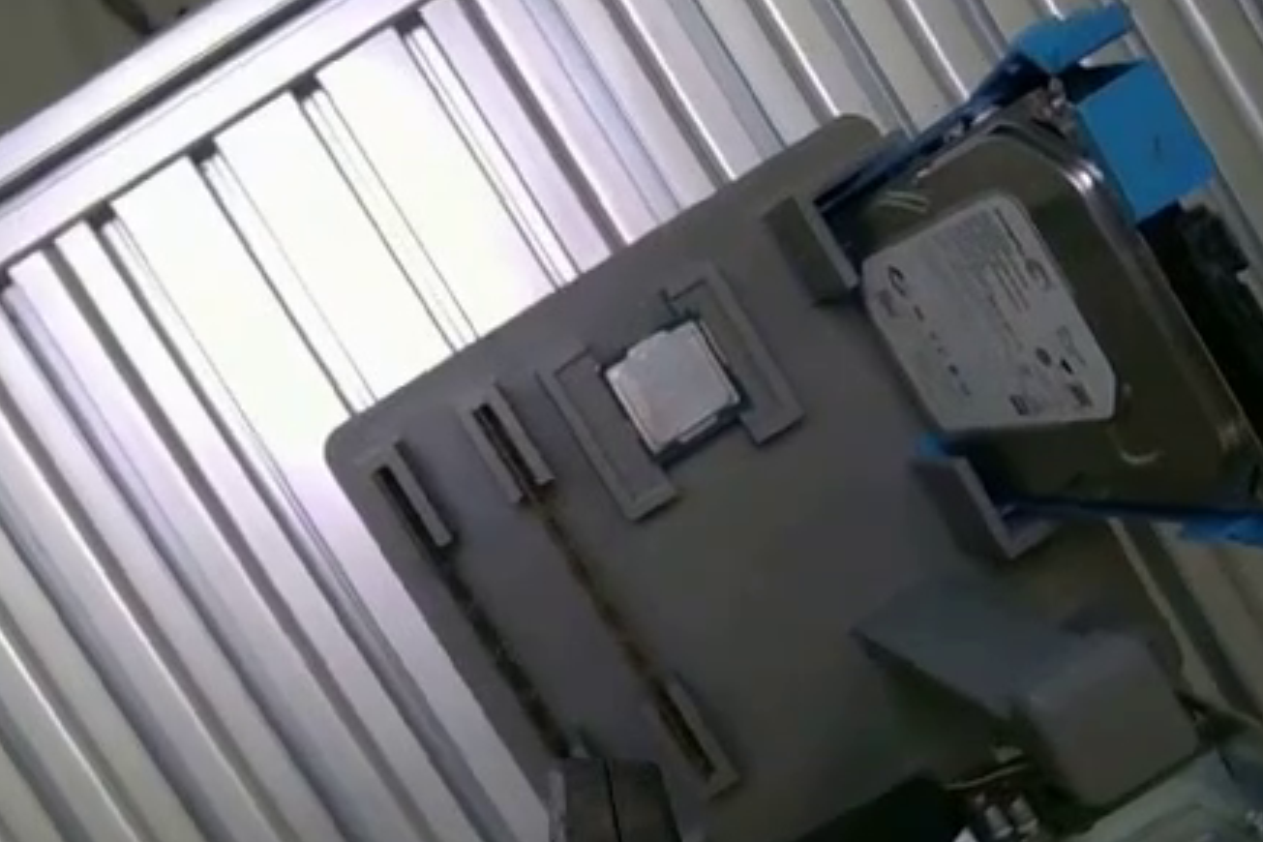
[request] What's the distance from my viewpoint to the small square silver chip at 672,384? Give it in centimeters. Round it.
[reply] 36 centimeters
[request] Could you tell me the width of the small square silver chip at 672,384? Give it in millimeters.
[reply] 32 millimeters
